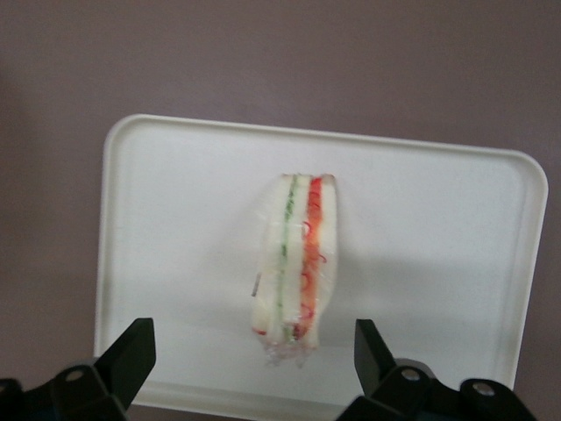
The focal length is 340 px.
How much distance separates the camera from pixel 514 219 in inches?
11.48

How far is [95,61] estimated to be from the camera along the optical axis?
0.305 metres

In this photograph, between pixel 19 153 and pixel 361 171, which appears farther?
pixel 19 153

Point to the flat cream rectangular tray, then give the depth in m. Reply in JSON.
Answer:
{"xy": [157, 228], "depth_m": 0.311}

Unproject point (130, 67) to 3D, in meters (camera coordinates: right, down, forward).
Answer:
(-0.137, -0.132, 0.304)

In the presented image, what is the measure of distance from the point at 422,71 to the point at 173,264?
27.7 cm

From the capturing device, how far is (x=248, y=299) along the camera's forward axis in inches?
12.30

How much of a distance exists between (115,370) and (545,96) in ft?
1.172

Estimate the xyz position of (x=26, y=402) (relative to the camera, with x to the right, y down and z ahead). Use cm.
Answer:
(-7.5, 5.5, 10.0)

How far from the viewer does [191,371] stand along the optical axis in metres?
0.321

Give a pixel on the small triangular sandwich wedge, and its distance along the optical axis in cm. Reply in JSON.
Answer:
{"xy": [293, 263], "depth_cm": 26.7}

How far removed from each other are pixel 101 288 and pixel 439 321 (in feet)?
1.028

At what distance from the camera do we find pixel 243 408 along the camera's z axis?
1.050 feet

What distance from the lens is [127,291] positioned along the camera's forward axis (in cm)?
31.8

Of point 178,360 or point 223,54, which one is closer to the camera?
point 223,54

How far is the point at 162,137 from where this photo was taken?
0.303m

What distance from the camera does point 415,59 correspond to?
28.7cm

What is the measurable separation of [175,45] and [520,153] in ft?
1.021
